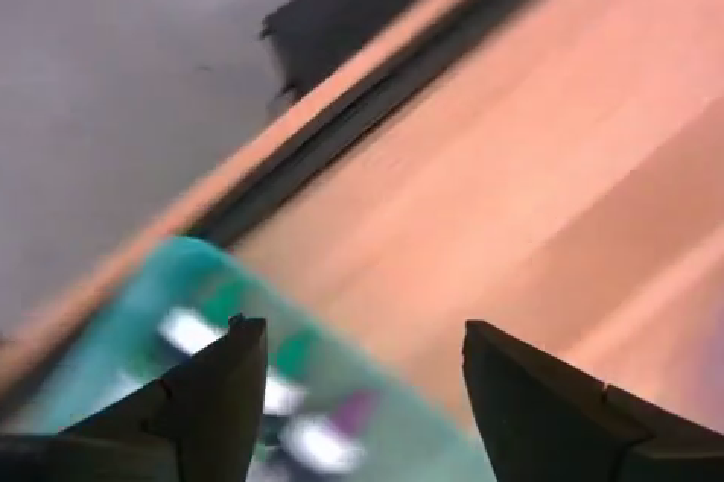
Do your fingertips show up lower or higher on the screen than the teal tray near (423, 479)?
higher
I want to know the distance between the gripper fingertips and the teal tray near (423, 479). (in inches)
6.3
